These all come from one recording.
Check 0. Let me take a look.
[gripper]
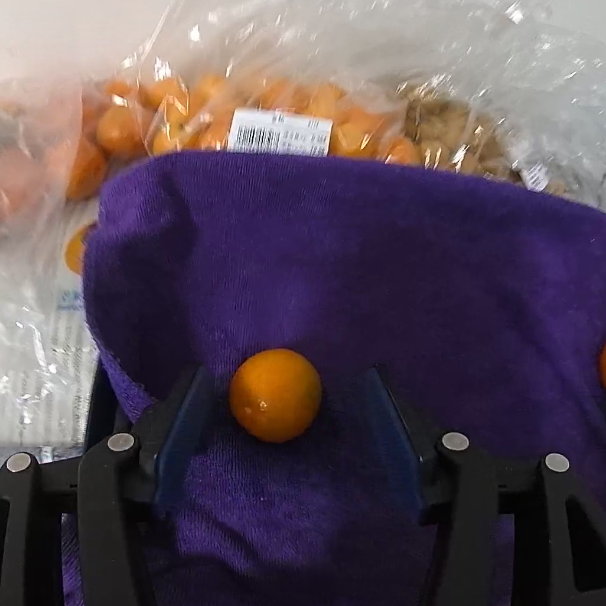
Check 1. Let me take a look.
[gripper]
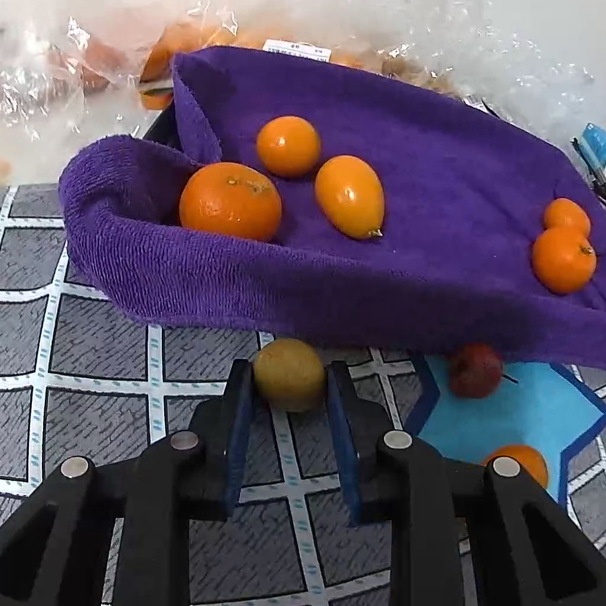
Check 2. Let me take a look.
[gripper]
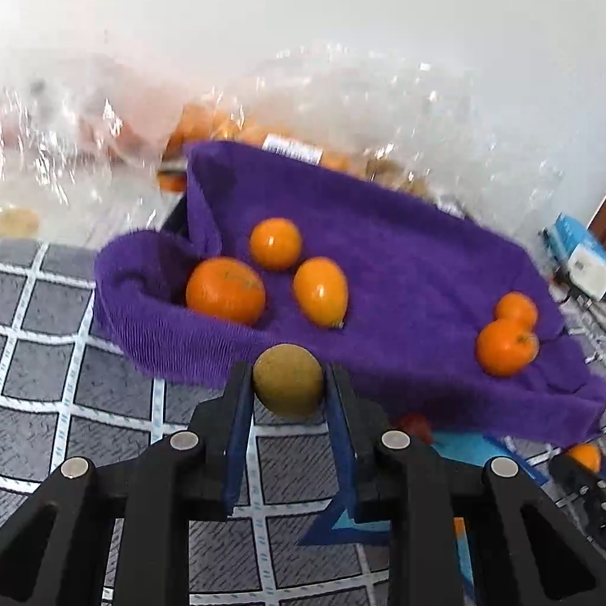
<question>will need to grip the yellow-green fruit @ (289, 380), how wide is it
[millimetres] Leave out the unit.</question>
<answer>22</answer>
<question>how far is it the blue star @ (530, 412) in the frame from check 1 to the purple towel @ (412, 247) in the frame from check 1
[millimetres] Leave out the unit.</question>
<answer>102</answer>
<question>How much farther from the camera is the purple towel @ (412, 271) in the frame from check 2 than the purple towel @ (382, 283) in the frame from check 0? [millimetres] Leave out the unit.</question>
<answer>113</answer>
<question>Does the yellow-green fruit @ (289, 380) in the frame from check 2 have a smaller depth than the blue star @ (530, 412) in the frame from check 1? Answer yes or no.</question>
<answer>Yes</answer>
